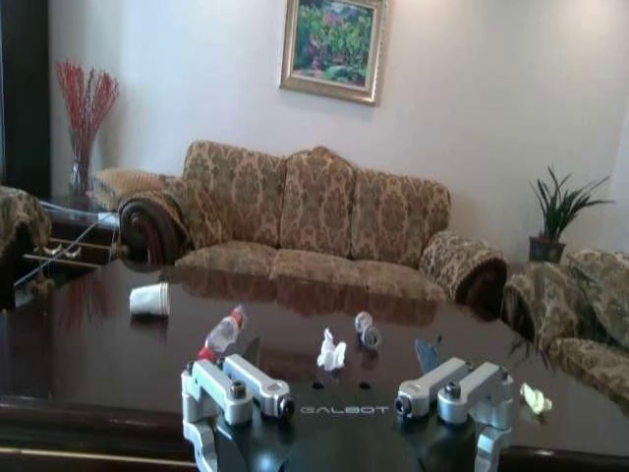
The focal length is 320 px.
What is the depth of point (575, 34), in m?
2.750
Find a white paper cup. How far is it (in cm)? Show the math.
Pixel: (151, 299)
Edges: (130, 298), (169, 298)
Apparent size = 169 - 130 = 39 px
Physical size ≈ 10.9 cm
Distance from the camera = focal length * physical size / apparent size = 320 * 10.9 / 39 = 89.4 cm
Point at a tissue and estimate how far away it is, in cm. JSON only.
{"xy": [330, 359], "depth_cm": 85.2}
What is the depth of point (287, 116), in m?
2.697
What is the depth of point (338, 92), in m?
2.696
